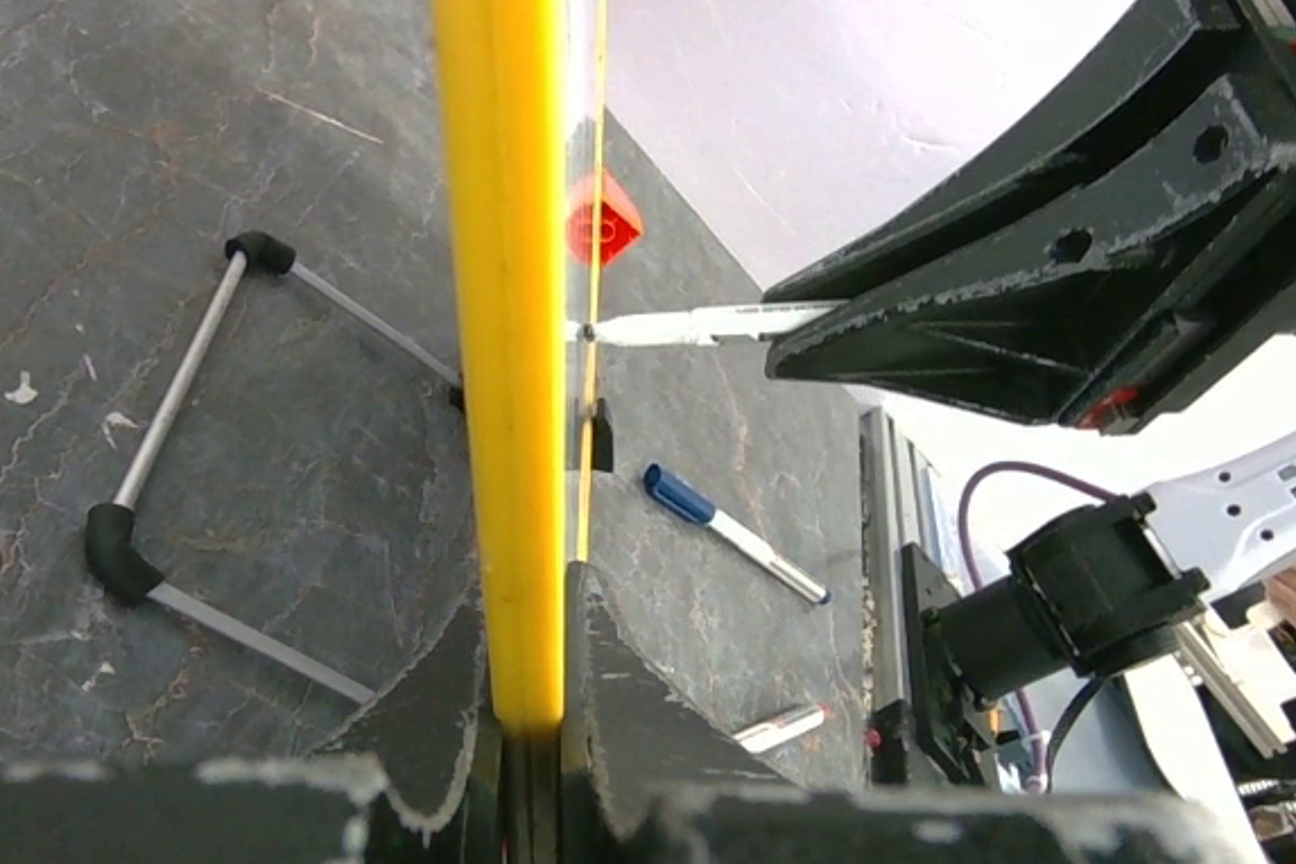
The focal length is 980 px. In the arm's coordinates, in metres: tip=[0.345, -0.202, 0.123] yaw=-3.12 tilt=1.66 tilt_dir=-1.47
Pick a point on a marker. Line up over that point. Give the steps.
Marker: pixel (670, 491)
Where the gripper would land: (184, 849)
Error right in the picture ~ 0.183 m
Error up in the picture ~ 0.228 m
Picture right, in the arm's axes = (cos(yaw), sin(yaw)) = (cos(-3.12), sin(-3.12)) = (-1.000, -0.022)
Picture up, in the arm's axes = (-sin(yaw), cos(yaw)) = (0.022, -1.000)
Move = error right * picture right + error up * picture up = 0.183 * (-1.000, -0.022) + 0.228 * (0.022, -1.000) = (-0.178, -0.232) m
New position = tip + move = (0.345, -0.202) + (-0.178, -0.232) = (0.167, -0.434) m
Length of the move = sqrt((-0.178)**2 + (-0.232)**2) = 0.292 m
Lined up already (within 0.02 m)? 0.292 >= 0.02, so no
